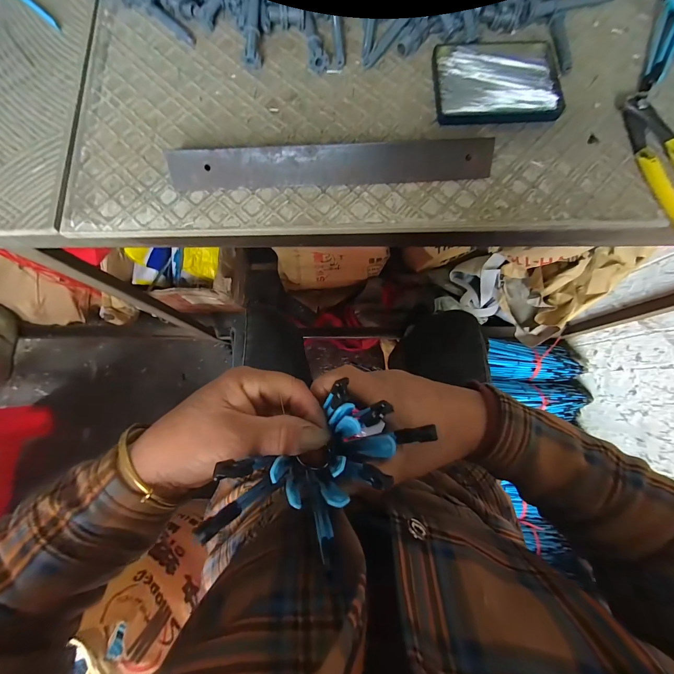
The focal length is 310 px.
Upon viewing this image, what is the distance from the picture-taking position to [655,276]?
685 millimetres

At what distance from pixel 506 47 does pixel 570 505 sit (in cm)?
45.8

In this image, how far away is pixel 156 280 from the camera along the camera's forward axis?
0.887m

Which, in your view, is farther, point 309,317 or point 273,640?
point 309,317

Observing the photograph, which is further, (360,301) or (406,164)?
(360,301)

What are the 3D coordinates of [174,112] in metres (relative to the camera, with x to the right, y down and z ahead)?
(-0.175, -0.241, 0.332)

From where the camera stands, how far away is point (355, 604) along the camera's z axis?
140 millimetres

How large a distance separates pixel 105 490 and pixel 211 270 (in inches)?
32.19

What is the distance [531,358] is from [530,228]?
0.652 m

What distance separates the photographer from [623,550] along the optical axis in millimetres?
208

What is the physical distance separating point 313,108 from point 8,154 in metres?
0.318

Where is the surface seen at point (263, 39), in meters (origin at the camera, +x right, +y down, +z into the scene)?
(-0.083, -0.337, 0.351)

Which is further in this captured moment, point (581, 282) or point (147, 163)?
point (581, 282)

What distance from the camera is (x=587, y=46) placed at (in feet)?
1.134

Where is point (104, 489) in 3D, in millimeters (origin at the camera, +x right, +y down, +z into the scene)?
(-137, 90, 182)

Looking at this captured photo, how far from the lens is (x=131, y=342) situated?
1002 millimetres

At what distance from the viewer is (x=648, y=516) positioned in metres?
0.207

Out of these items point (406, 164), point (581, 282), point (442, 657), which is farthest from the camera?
point (581, 282)

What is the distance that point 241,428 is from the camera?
0.606 feet

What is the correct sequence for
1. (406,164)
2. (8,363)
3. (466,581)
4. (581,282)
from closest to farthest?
(466,581) → (406,164) → (581,282) → (8,363)

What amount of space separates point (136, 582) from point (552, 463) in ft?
1.782

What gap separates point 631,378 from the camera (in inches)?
29.04

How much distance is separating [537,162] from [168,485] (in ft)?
1.423
